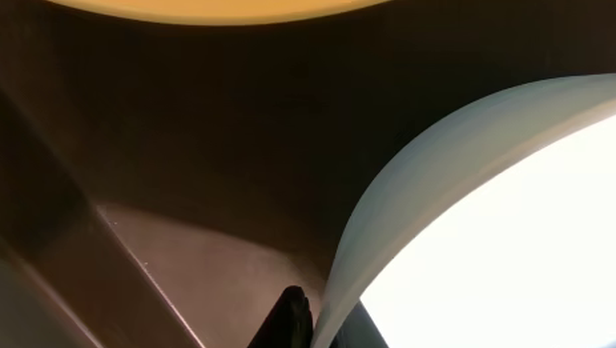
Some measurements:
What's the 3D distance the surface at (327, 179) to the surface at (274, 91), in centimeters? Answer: 2.4 cm
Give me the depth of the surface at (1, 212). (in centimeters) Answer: 10.5 cm
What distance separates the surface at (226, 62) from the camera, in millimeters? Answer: 89 mm
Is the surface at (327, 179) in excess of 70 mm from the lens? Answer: yes
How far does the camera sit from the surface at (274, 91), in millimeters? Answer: 92 mm
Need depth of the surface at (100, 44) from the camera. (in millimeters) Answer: 88 mm
